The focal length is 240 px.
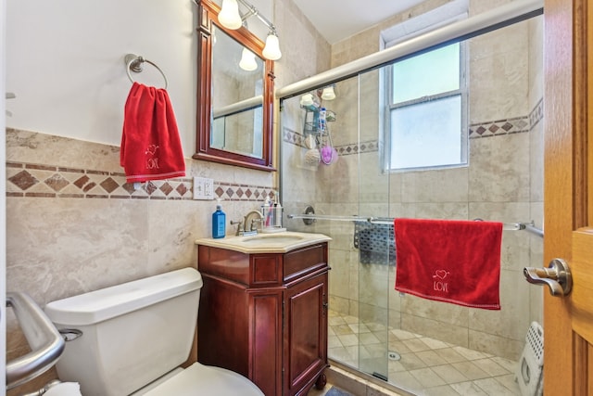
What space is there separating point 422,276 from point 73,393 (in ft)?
4.51

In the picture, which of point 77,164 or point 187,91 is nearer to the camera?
point 77,164

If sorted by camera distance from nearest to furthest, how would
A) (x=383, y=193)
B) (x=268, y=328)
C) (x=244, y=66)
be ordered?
(x=268, y=328)
(x=244, y=66)
(x=383, y=193)

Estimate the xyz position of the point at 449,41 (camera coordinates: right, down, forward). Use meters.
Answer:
(0.78, -0.79, 1.22)

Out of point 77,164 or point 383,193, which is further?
point 383,193

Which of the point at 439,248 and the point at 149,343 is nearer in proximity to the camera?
the point at 149,343

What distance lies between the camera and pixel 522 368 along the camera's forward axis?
1390 millimetres

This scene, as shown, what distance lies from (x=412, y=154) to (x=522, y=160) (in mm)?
694

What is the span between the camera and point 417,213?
1955 mm

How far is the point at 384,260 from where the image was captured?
1.76 m

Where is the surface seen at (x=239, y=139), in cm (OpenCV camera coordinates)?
(-36, -37, 152)

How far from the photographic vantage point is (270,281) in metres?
1.06

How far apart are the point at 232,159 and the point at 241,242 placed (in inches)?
20.4

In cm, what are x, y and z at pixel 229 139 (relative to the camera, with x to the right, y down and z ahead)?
(-40, -35, 145)

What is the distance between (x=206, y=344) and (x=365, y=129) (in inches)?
73.8

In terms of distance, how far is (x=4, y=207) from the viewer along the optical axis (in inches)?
13.7

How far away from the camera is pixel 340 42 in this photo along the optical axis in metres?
2.47

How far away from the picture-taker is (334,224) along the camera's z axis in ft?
6.80

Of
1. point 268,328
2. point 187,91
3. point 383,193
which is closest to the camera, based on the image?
point 268,328

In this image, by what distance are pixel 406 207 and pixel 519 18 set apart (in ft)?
4.20

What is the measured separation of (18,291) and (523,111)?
8.73 feet

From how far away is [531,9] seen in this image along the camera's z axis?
1.02 m

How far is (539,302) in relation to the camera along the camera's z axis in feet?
4.42
